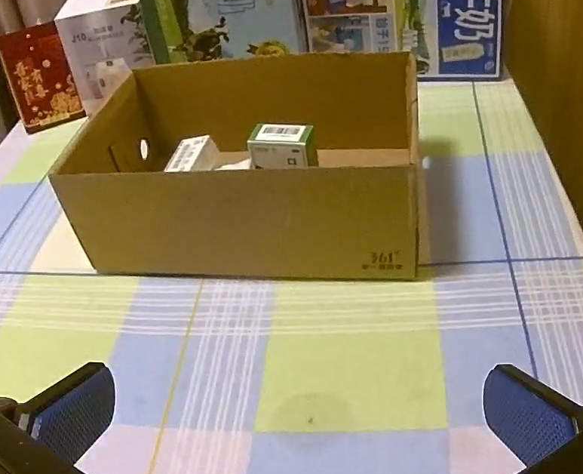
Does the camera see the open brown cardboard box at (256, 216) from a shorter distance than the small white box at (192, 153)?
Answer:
Yes
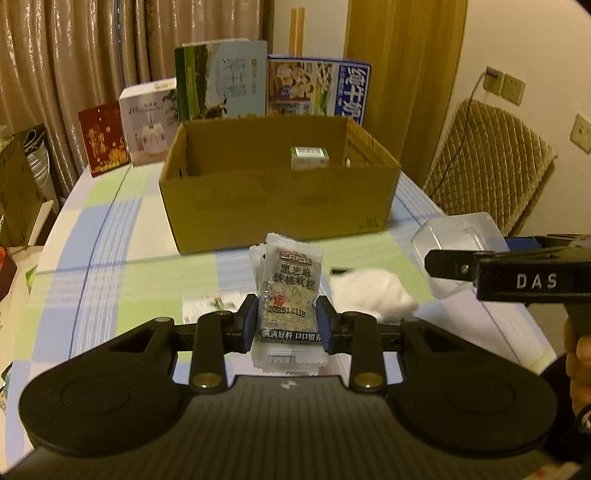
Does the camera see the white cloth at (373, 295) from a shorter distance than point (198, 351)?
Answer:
No
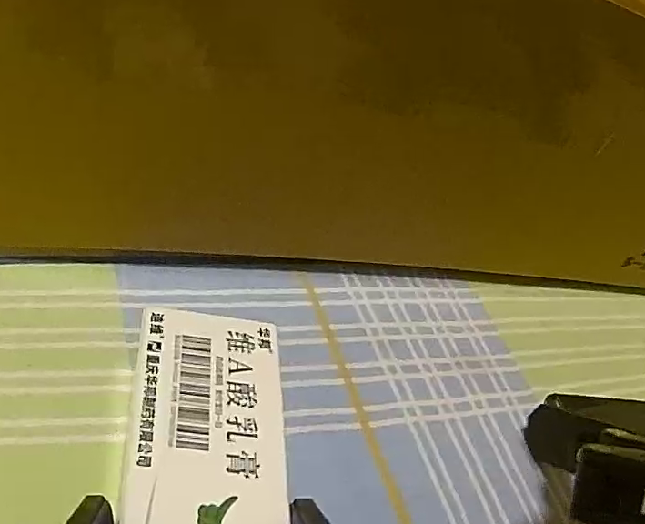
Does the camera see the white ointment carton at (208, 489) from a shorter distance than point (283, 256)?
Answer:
Yes
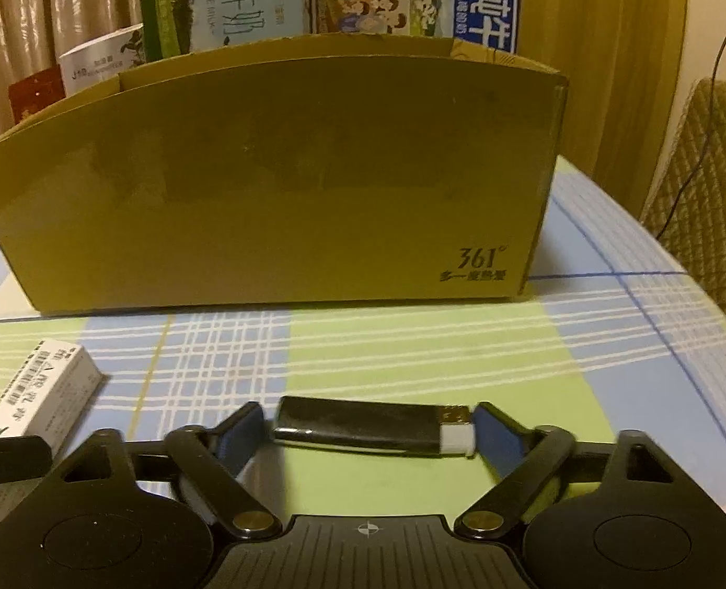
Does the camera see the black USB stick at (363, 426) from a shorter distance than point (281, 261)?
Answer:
Yes
